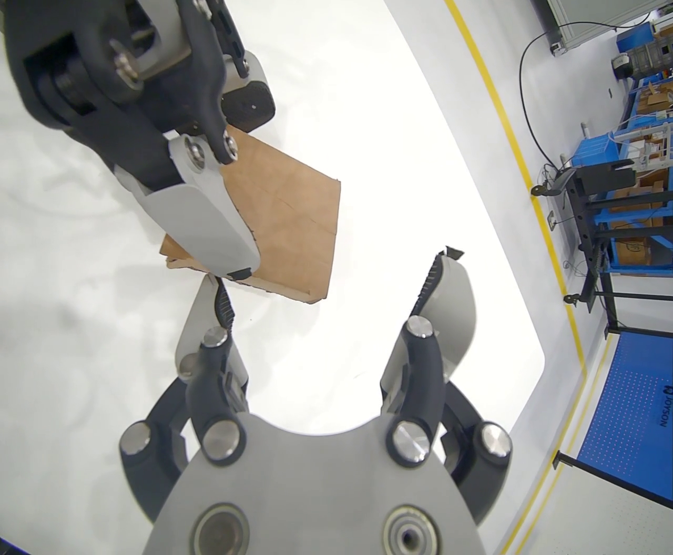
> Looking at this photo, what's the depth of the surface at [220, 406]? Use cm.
Somewhere near 6.9 cm.
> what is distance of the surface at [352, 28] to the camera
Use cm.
24.8 cm, roughly.
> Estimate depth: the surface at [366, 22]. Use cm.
Roughly 25.4 cm from the viewpoint.
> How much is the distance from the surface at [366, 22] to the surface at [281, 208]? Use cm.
Somewhere around 27.8 cm.
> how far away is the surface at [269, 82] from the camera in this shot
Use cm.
Somewhere near 21.7 cm.
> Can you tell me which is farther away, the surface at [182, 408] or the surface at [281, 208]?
That's the surface at [281, 208].
